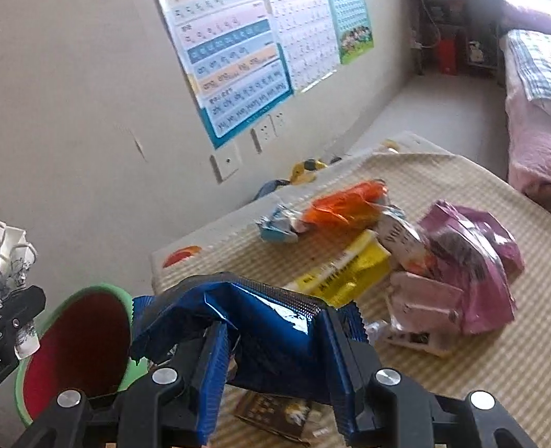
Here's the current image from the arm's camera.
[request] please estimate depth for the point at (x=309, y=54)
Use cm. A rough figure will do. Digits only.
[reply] 108
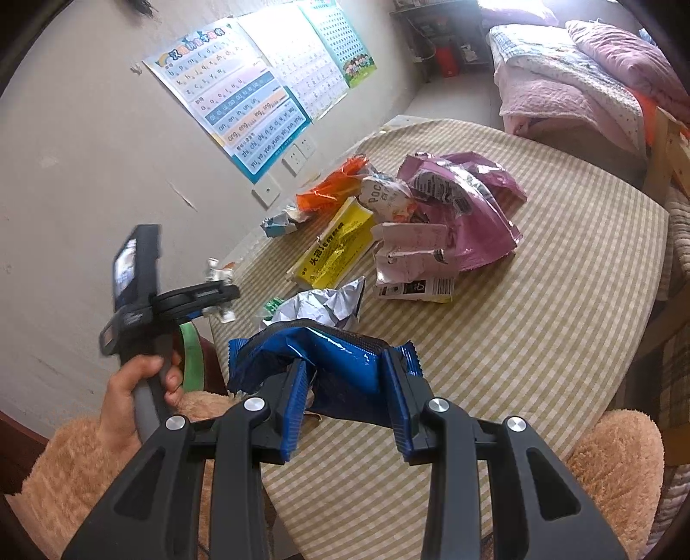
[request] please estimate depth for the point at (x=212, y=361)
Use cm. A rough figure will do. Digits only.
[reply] 35
